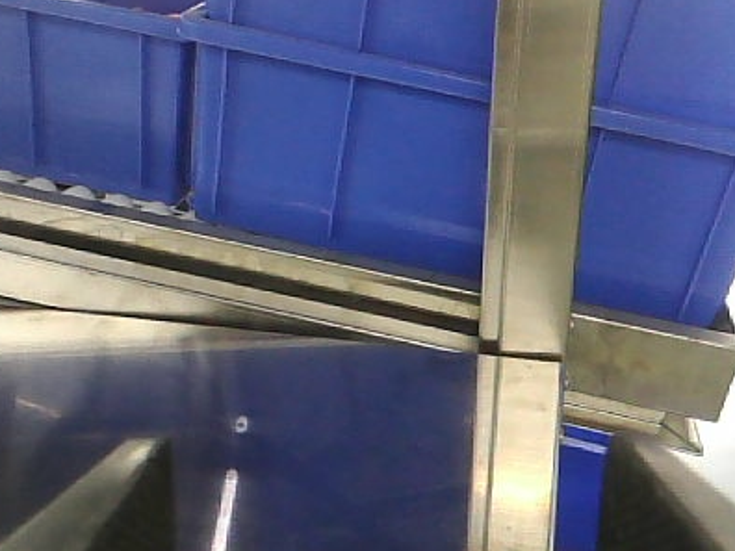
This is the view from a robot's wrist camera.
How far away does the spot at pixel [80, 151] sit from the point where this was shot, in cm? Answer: 84.3 centimetres
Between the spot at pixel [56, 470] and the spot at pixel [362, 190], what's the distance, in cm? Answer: 33.1 centimetres
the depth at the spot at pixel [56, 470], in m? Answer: 0.553 metres
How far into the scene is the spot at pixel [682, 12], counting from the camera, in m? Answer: 0.654 metres
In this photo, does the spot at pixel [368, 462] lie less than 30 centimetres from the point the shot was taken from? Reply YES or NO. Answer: NO
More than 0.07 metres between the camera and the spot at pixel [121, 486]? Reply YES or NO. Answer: YES
